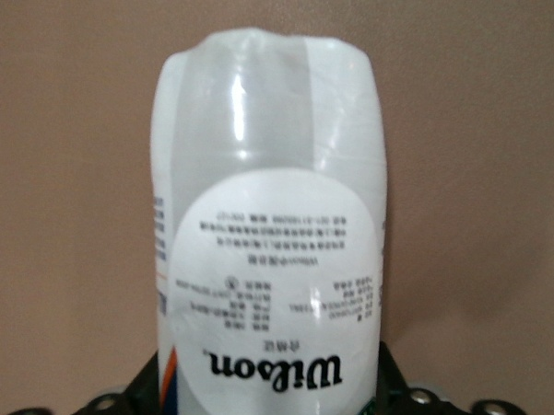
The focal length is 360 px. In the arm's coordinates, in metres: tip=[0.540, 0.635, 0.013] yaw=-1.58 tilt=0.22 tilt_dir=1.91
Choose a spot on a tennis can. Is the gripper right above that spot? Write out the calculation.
Tennis can: pixel (268, 231)
Going straight down, the gripper lands at: (280, 337)
Error right in the picture ≈ 0.014 m (measured in the arm's xy plane; from this camera angle, the point appears left of the landing spot)
Error up in the picture ≈ 0.069 m
Picture right, in the arm's axes = (cos(yaw), sin(yaw)) = (cos(-1.58), sin(-1.58)) = (-0.009, -1.000)
Picture up, in the arm's axes = (-sin(yaw), cos(yaw)) = (1.000, -0.009)
Move = error right × picture right + error up × picture up = 0.014 × (-0.009, -1.000) + 0.069 × (1.000, -0.009) = (0.069, -0.015) m
Target = tip + move = (0.540, 0.635) + (0.069, -0.015) = (0.609, 0.620) m
Length of the move = √(0.069² + (-0.015)²) = 0.071 m
Lined up (within 0.02 m)? 0.071 ≥ 0.02, so no
